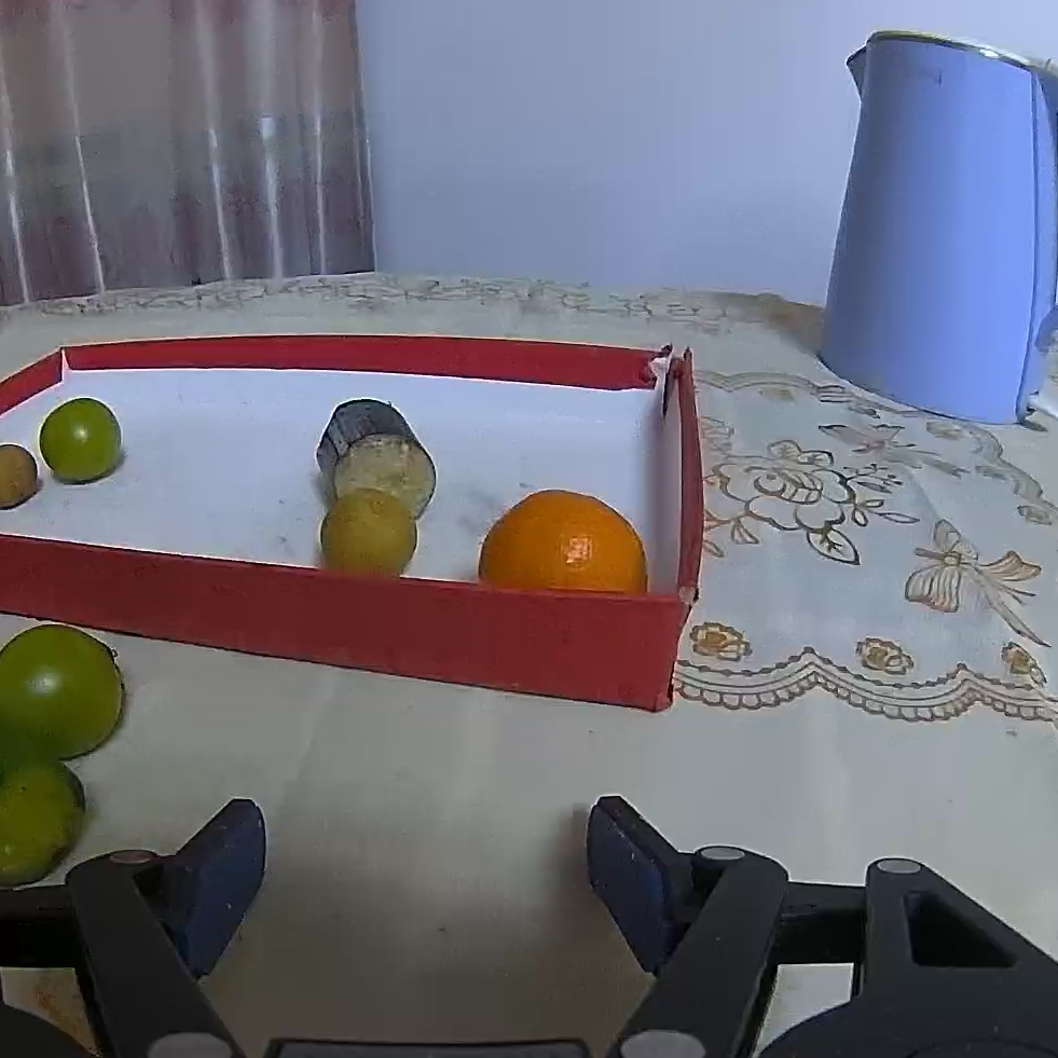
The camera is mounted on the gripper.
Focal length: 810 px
Question: Which way in the image should the orange seen at (557, 540) be dragged so it ends up nearer the green round fruit seen at (54, 681), left or right? Return JSON.
Answer: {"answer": "left"}

Question: Which sits closer to the frame's right border: the orange seen at (557, 540) or the green round fruit seen at (54, 681)? Return JSON.
Answer: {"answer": "the orange"}

Question: After the wrist spins the camera 180 degrees about its viewing axis, where does the yellow-green fruit seen at (366, 531) appear, right or left? Return JSON.
Answer: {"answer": "right"}

Question: Someone sharing the camera's viewpoint is told to glance toward the yellow-green fruit seen at (366, 531). With 12 o'clock straight ahead, should they glance nearer 3 o'clock or 9 o'clock? Return JSON.
Answer: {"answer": "9 o'clock"}

